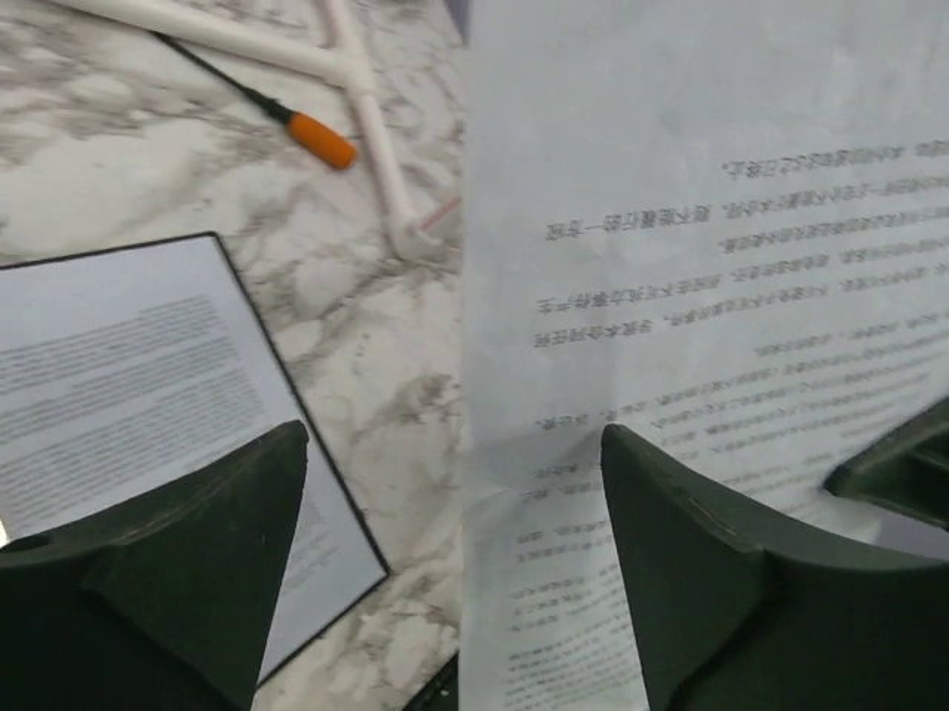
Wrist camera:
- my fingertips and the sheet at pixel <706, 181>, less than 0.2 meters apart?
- yes
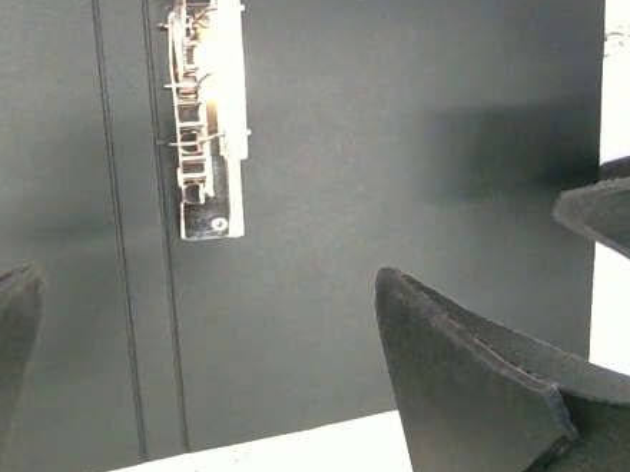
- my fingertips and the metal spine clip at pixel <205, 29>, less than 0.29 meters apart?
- yes
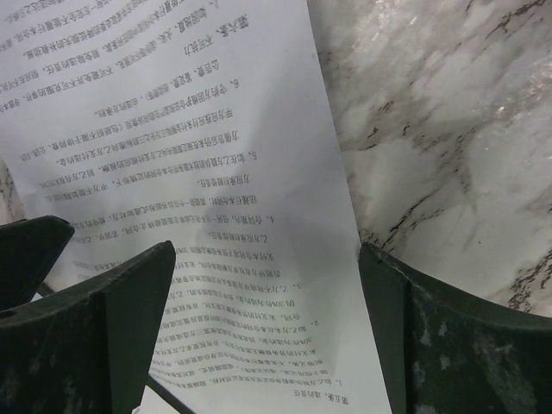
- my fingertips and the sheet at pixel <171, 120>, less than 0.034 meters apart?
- no
